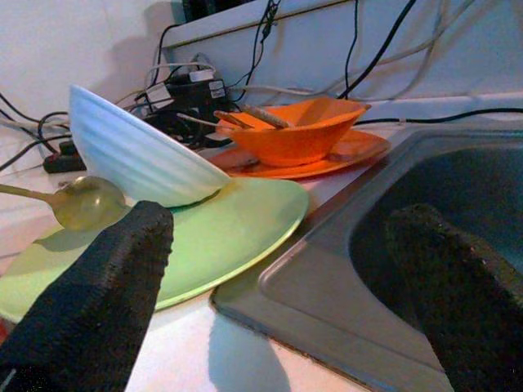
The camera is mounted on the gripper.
<question>Suppose the white bowl at (122, 150) gets flicked horizontally so it crosses the whole picture before leaving. Does it go left or right?</question>
<answer>Right</answer>
<question>Panning which way, left or right, would be a mistake if you want the white bowl at (122, 150) centred in the shot?</question>
<answer>Right</answer>
